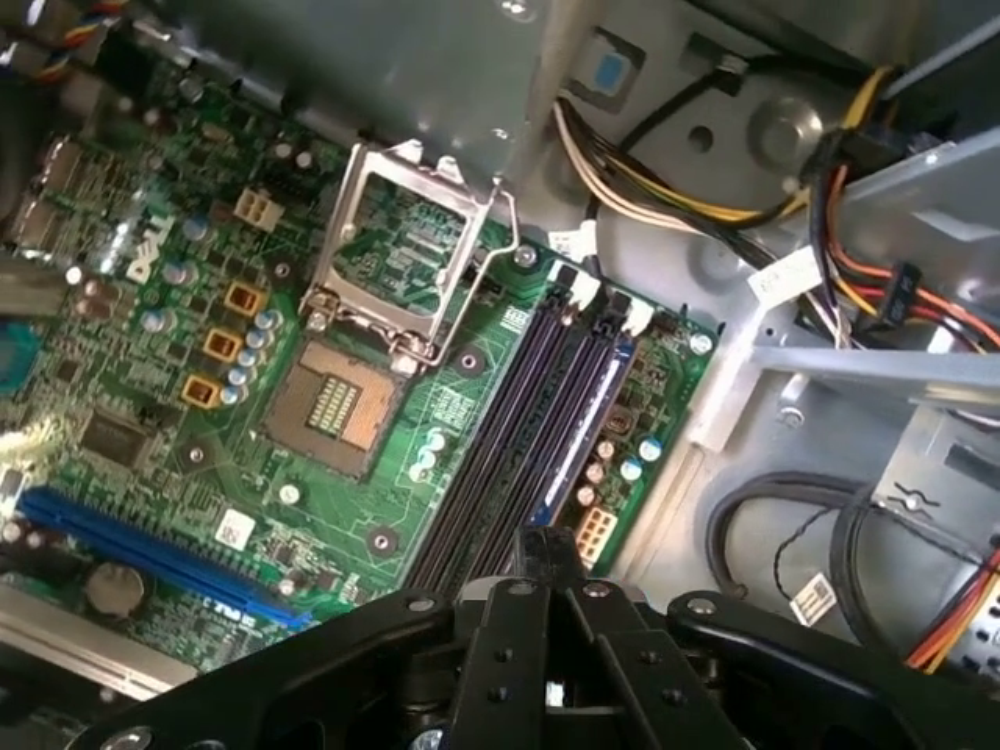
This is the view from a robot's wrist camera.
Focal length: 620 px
the open processor socket seen at 335,400 aperture needed (centimetres): 4.0
